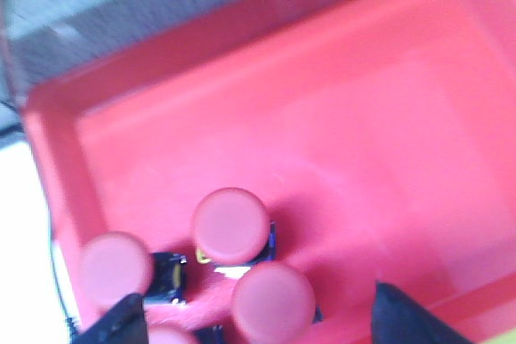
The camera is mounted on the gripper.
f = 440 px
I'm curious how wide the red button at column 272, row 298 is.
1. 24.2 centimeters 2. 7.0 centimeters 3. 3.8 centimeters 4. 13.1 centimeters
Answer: 3.
